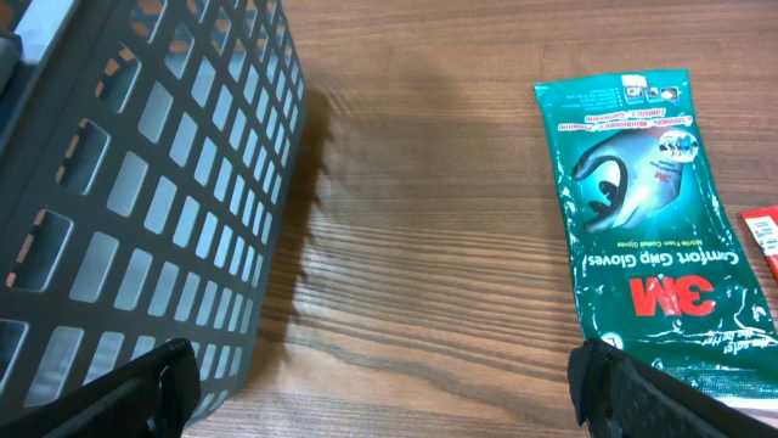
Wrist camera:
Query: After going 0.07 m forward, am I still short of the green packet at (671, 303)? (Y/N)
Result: Y
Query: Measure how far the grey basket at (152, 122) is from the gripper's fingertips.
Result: 15.7 cm
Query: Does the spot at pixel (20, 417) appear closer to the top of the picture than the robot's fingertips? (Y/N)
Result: N
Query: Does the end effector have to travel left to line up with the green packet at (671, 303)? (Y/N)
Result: N
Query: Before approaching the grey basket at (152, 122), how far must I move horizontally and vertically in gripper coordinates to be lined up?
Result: left: 10.8 cm, up: 3.4 cm
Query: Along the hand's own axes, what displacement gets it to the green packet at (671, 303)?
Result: right: 21.7 cm, down: 11.8 cm, forward: 17.2 cm
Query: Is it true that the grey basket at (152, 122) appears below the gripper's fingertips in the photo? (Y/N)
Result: N
